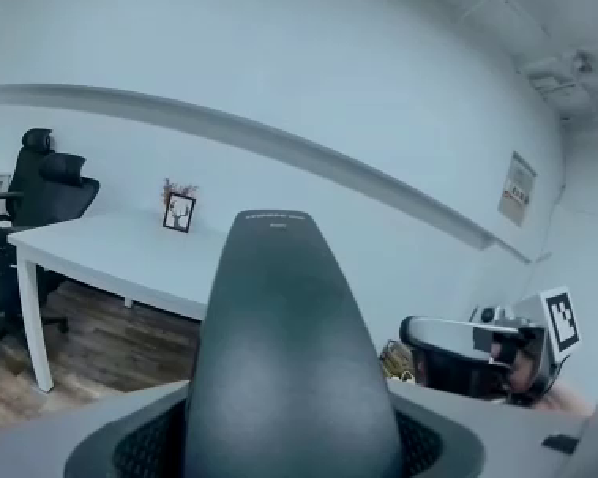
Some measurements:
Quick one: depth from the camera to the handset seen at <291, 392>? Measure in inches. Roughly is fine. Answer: Approx. 3 in
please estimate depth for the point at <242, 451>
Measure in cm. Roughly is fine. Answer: Approx. 5 cm
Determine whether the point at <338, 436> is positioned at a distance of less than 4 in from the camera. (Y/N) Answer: Y
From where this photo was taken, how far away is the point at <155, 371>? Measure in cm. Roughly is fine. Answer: Approx. 100 cm
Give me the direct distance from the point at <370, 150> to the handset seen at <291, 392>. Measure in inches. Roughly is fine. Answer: Approx. 60 in
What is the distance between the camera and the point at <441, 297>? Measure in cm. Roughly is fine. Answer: Approx. 186 cm
